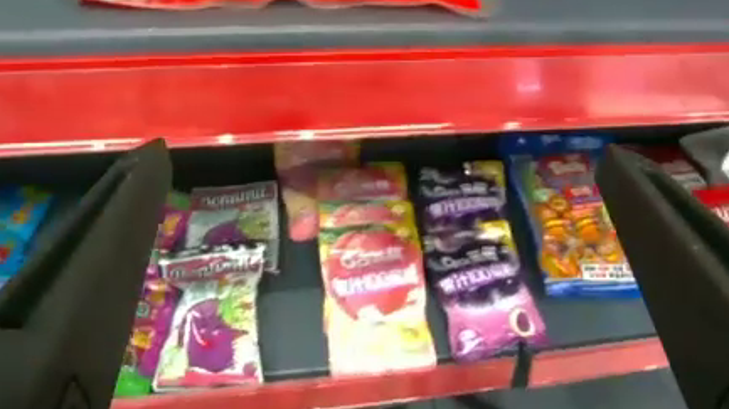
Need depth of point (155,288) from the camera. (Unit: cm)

58.7cm.

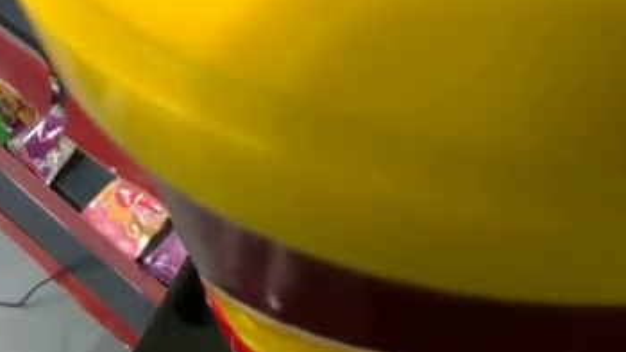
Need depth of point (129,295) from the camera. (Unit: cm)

116.8cm.

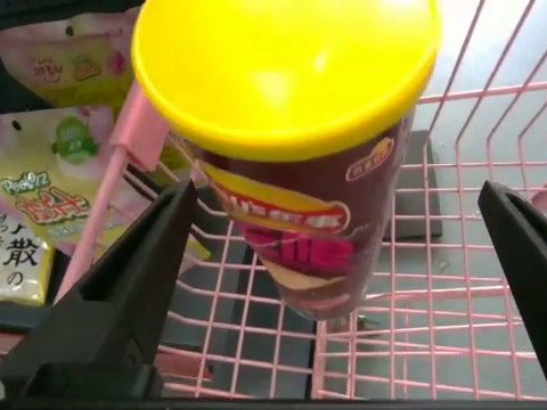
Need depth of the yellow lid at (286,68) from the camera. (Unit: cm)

7.4cm.

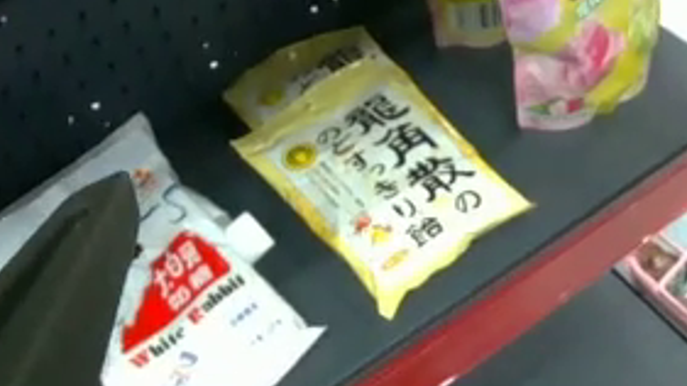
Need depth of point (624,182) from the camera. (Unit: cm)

57.9cm.

